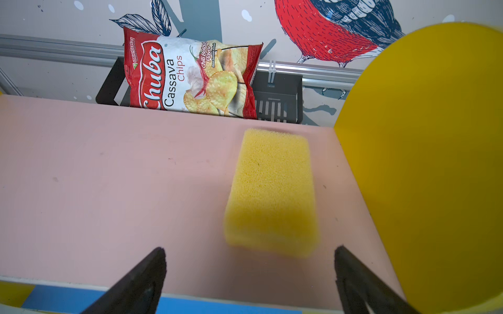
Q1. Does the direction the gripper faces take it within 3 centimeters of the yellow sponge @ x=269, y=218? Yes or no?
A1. yes

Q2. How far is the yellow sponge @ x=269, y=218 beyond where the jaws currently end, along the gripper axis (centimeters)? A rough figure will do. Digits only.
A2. 3

